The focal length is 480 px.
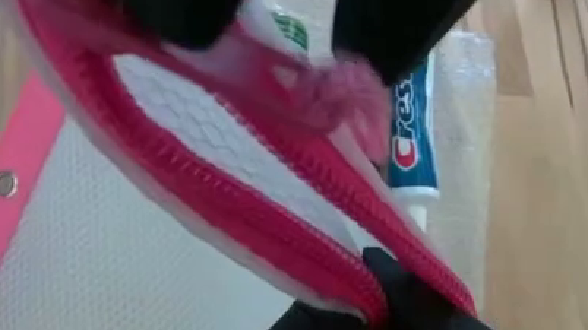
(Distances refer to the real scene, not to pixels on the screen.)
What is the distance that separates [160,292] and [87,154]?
0.084 meters

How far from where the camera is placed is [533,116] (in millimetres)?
396

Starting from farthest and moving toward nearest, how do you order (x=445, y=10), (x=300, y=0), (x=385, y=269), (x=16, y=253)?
(x=300, y=0)
(x=16, y=253)
(x=385, y=269)
(x=445, y=10)

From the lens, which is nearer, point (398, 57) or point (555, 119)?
point (398, 57)

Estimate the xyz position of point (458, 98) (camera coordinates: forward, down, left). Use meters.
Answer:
(0.369, -0.052, -0.130)

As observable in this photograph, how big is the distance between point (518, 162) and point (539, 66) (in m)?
0.103

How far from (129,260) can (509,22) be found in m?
0.370

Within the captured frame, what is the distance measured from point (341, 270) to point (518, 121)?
359 mm

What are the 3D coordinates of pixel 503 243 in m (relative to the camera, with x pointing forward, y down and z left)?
(0.346, 0.059, -0.158)

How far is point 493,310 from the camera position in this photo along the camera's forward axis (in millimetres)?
326

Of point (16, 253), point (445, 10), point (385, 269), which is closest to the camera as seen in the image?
point (445, 10)

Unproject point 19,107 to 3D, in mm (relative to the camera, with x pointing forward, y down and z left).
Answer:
(253, -30, 143)

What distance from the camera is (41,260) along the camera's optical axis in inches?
9.35

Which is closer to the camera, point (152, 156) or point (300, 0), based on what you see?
point (152, 156)

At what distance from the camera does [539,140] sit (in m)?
0.390

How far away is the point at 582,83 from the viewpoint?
0.433 meters

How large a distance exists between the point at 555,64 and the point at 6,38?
1.398 ft

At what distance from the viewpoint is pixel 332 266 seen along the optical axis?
8.0 cm

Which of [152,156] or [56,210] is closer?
[152,156]

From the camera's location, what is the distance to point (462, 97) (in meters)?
0.372

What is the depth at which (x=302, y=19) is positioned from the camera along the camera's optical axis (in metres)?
0.336

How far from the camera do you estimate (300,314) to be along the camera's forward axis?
0.070 m

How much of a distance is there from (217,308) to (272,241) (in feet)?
0.643
